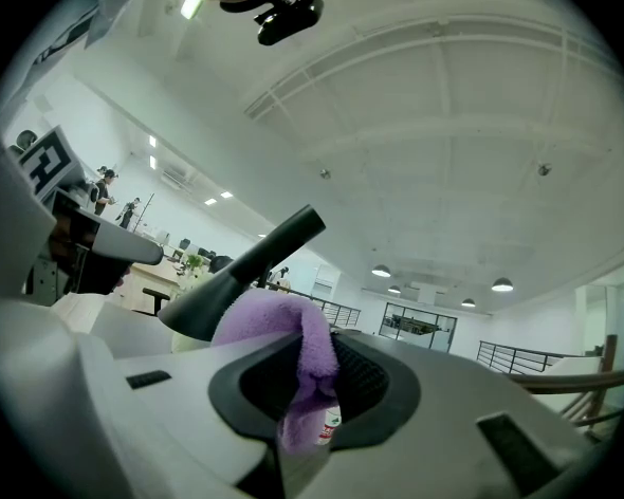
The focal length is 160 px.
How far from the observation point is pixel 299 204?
3.370m

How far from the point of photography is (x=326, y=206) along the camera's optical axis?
3.819 m

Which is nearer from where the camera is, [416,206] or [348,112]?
[348,112]

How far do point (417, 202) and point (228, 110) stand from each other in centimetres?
376.9

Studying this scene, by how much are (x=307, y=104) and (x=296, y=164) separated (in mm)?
1227

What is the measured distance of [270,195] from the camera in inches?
112.84

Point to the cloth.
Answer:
[314,347]

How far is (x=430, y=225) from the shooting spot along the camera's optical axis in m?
3.110

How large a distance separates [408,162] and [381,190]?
849 millimetres

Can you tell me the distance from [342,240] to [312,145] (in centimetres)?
267.3

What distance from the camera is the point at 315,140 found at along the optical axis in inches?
97.56

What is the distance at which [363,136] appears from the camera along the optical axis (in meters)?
2.106

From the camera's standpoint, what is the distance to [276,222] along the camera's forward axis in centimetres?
316.0

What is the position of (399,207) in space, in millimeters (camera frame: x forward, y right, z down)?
(3142, 1897, -912)

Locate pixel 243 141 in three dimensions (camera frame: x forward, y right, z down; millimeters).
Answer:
(2218, -1132, -1777)

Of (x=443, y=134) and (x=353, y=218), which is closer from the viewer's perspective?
(x=443, y=134)

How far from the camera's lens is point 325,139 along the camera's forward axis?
7.884ft

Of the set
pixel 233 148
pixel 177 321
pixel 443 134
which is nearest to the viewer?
pixel 177 321
